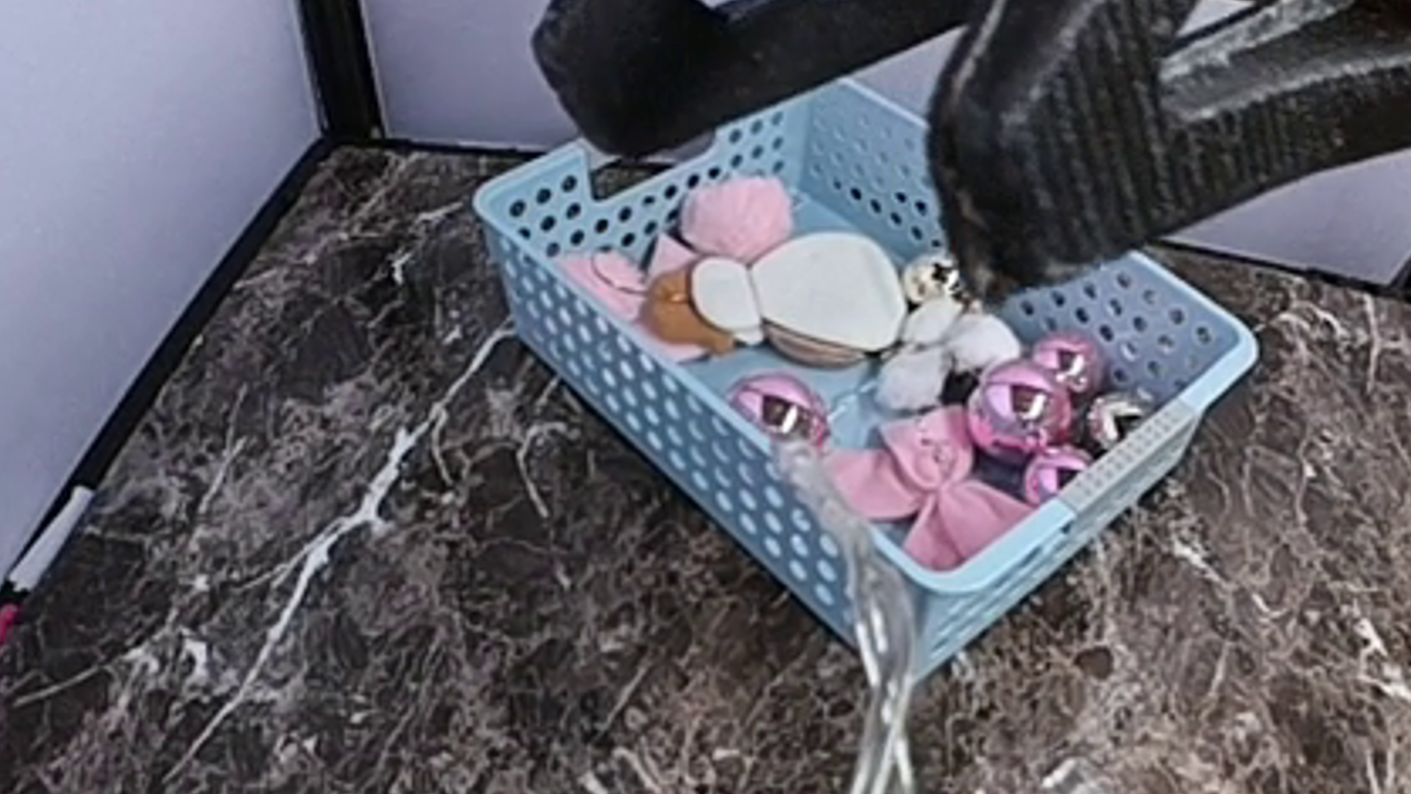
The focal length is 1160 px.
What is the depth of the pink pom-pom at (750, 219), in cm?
58.0
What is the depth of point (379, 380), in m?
0.551
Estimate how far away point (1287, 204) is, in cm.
65.7
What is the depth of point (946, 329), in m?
0.522
